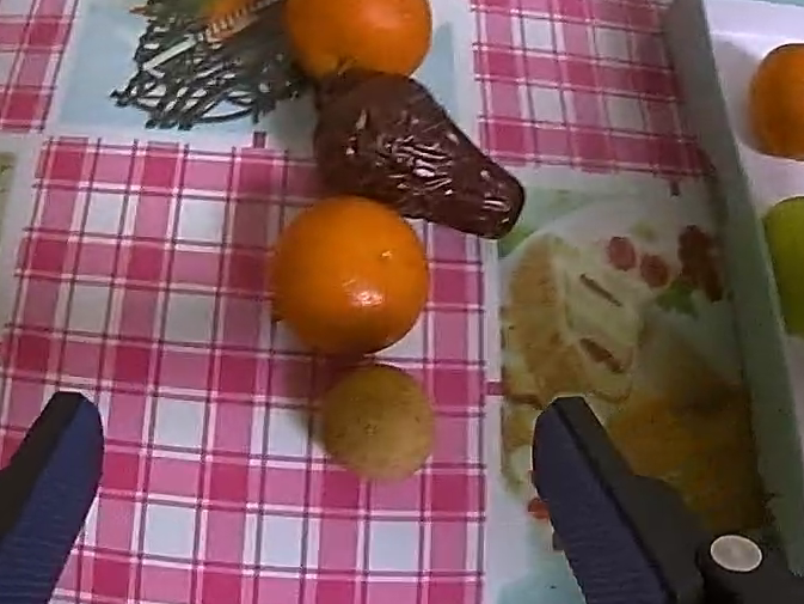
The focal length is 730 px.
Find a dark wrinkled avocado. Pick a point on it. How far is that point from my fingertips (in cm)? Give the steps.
Where the fingertips would meet: pixel (309, 395), depth ≈ 13.1 cm
Dark wrinkled avocado: pixel (388, 144), depth ≈ 17.2 cm
Ahead = object depth - fingertip depth = 17.2 - 13.1 = 4.1 cm
Right of the fingertips ≈ 1.9 cm
Down from the fingertips ≈ -4.9 cm
Total distance = √(ahead² + right² + down²) = √(4.1² + 1.9² + (-4.9)²) = 6.7 cm
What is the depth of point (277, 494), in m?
0.165
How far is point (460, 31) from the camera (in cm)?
22.3
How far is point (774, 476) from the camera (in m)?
0.152
